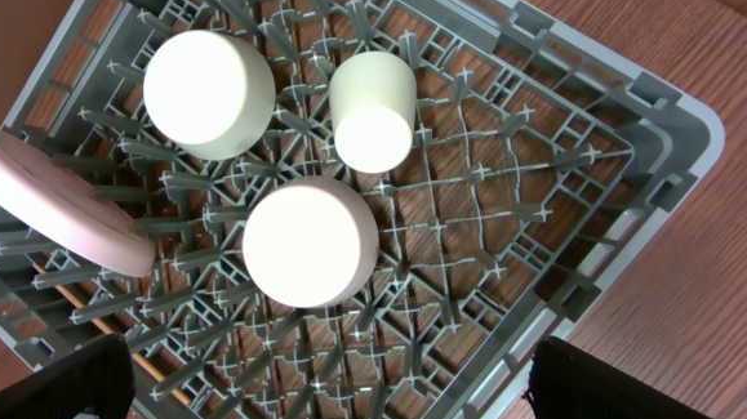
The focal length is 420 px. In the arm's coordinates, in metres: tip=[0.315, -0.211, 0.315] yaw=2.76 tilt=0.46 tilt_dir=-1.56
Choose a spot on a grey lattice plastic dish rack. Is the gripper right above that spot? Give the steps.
Grey lattice plastic dish rack: pixel (439, 347)
Where the gripper would land: (394, 240)
Offset right in the picture ≈ 0.042 m
Offset up in the picture ≈ -0.100 m
Picture right, in the arm's axes = (cos(yaw), sin(yaw)) = (cos(2.76), sin(2.76)) = (-0.928, 0.372)
Picture up, in the arm's axes = (-sin(yaw), cos(yaw)) = (-0.372, -0.928)
Move = offset right × picture right + offset up × picture up = 0.042 × (-0.928, 0.372) + (-0.100) × (-0.372, -0.928) = (-0.002, 0.108) m
Goal = tip + move = (0.315, -0.211) + (-0.002, 0.108) = (0.313, -0.103) m
Length of the move = √((-0.002)² + 0.108²) = 0.108 m
Lined up (within 0.02 m)? 0.108 ≥ 0.02, so no
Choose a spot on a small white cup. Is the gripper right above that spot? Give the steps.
Small white cup: pixel (209, 90)
Where the gripper would land: (394, 240)
Offset right in the picture ≈ -0.152 m
Offset up in the picture ≈ 0.131 m
Picture right, in the arm's axes = (cos(yaw), sin(yaw)) = (cos(2.76), sin(2.76)) = (-0.928, 0.372)
Picture up, in the arm's axes = (-sin(yaw), cos(yaw)) = (-0.372, -0.928)
Move = offset right × picture right + offset up × picture up = -0.152 × (-0.928, 0.372) + 0.131 × (-0.372, -0.928) = (0.092, -0.178) m
Goal = tip + move = (0.315, -0.211) + (0.092, -0.178) = (0.407, -0.389) m
Length of the move = √(0.092² + (-0.178)²) = 0.200 m
Lined up (within 0.02 m)? 0.200 ≥ 0.02, so no
